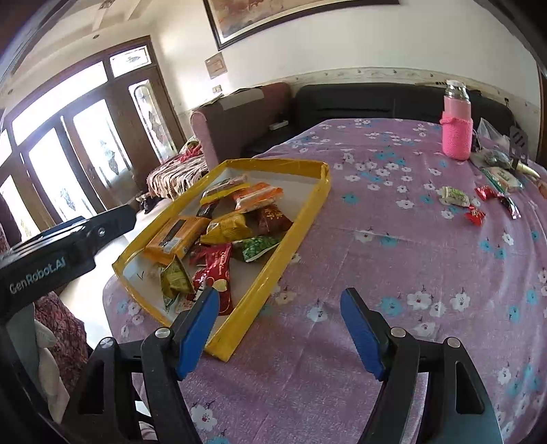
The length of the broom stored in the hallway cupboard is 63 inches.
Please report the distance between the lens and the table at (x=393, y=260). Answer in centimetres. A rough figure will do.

20 centimetres

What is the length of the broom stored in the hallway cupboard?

The broom is 63 inches long.

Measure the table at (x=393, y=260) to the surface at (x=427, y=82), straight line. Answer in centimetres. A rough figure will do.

166 centimetres

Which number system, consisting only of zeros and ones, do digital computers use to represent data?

The binary system

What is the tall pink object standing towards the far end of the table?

A bottle

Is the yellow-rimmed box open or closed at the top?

The box is open at the top.

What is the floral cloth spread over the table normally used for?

It is normally used to cover and protect the surface of a table.

